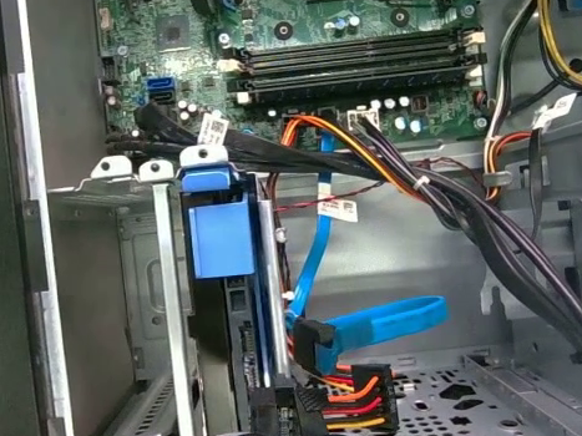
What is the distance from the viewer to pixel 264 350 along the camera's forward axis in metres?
0.19

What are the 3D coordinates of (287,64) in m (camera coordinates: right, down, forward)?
(-0.003, -0.096, 0.311)

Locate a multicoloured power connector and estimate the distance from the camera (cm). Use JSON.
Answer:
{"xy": [344, 398], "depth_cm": 17.8}

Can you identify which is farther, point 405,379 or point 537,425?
point 405,379

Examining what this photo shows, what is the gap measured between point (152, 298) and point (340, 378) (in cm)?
18.4

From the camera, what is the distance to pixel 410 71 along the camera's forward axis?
1.017 ft

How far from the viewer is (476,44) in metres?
0.31

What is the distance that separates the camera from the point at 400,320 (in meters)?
0.17

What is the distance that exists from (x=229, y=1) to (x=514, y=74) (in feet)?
0.63

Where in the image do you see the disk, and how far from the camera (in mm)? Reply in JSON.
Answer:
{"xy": [221, 234], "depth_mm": 178}

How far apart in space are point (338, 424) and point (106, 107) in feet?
0.79

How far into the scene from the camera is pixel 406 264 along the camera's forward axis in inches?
13.47

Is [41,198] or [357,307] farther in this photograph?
[357,307]

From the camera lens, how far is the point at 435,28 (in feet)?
1.07

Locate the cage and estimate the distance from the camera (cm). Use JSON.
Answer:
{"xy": [126, 184], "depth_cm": 19.5}

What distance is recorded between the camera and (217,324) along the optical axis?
183 mm

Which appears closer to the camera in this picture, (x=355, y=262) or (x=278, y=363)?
(x=278, y=363)

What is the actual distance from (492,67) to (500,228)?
13.3 cm

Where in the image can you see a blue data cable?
[381, 317]

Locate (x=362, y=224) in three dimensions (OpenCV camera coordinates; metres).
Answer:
(0.048, 0.005, 0.341)

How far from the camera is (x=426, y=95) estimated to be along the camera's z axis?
12.73 inches
